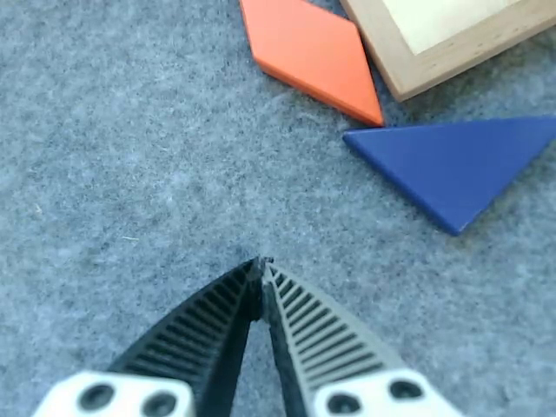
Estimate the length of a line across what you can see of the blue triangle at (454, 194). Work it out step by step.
Real size ≈ 3.3 cm
Opposite edges: (449, 125), (457, 234)
Size in the image = √((457 − 449)² + (234 − 125)²) = 109 px
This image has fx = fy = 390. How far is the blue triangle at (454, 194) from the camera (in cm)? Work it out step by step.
Distance = focal length × real size / size in the image = 390 × 3.3 / 109 = 11.8 cm
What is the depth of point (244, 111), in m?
0.142
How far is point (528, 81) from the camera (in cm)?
12.6
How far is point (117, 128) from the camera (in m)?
0.150
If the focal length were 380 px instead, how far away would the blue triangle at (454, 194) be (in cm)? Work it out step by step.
Distance = focal length × real size / size in the image = 380 × 3.3 / 109 = 11.5 cm
